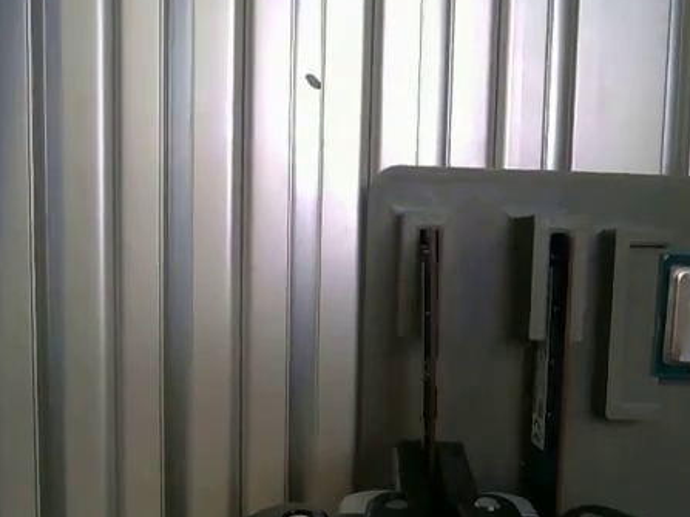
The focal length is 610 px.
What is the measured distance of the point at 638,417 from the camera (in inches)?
6.88

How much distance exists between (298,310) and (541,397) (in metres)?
0.079

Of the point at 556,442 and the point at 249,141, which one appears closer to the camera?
the point at 556,442

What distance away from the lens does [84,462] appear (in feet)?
0.641

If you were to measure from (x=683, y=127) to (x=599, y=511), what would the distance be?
13.6cm

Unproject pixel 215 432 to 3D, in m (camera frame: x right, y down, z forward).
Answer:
(-0.041, 0.056, 0.195)

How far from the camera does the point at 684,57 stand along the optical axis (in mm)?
190

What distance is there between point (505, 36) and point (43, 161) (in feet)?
0.483

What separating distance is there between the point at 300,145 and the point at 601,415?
0.414 ft

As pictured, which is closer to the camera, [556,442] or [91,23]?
[556,442]

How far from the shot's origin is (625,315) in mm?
176

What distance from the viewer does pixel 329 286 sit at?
0.193 metres

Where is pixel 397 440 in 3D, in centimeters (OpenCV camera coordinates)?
(1.6, 5.6, 18.4)

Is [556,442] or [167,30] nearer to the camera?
[556,442]

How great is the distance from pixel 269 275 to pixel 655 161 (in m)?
0.128

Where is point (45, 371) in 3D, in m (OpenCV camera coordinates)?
(-0.094, 0.036, 0.195)

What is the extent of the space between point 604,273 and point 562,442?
5.2cm

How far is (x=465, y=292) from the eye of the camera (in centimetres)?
18.2

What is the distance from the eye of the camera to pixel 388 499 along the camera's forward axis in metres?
0.119

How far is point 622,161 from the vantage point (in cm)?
19.0

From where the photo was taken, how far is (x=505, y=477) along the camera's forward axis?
0.184m
